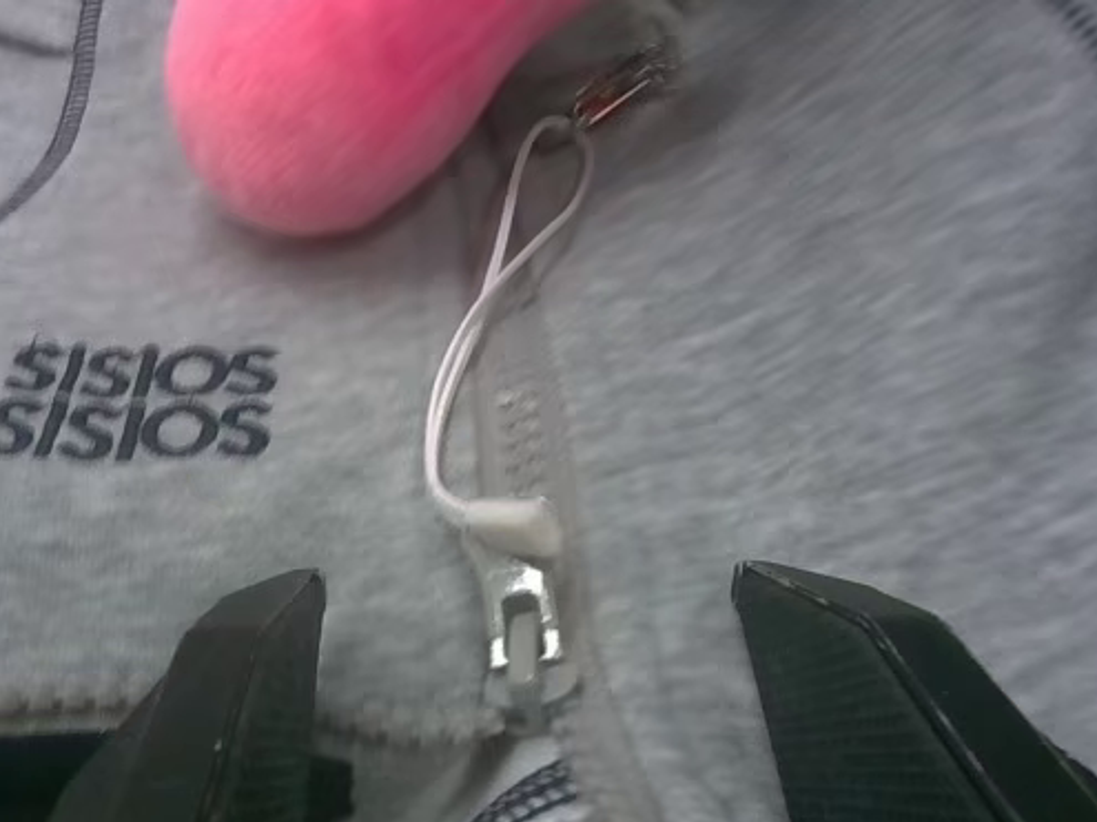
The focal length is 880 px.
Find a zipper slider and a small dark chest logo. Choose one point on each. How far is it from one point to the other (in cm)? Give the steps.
Zipper slider: at (530, 665), depth ≈ 10.2 cm
Small dark chest logo: at (107, 404), depth ≈ 12.1 cm
Offset in the image plane ≈ 6.6 cm
Depth offset = 12.1 - 10.2 = 1.9 cm
Straight-line distance = √(offset in the image plane² + depth offset²) = √(6.6² + 1.9²) = 6.9 cm
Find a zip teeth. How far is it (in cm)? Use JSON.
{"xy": [550, 787], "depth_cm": 9.3}
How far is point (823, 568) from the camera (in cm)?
10.3
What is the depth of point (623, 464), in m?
0.11
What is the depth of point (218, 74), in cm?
11.9
